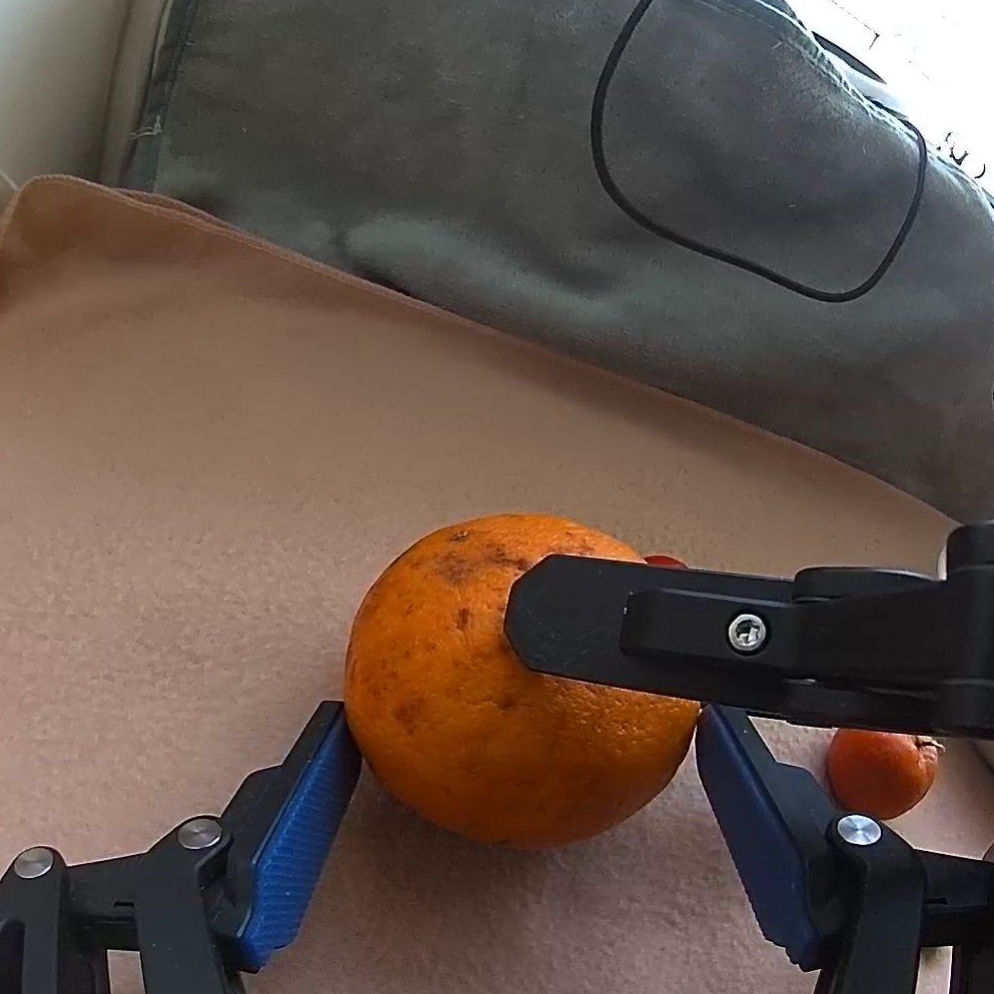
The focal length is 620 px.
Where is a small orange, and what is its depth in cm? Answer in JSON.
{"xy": [878, 775], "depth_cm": 16.4}
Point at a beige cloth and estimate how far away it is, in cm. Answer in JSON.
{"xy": [66, 594], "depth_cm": 11.8}
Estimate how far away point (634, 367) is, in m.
0.265
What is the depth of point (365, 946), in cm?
10.1
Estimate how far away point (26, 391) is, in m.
0.144
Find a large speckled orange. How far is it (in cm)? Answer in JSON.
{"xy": [500, 752], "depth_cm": 9.3}
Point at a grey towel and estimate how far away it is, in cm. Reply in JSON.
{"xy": [377, 61], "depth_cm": 18.0}
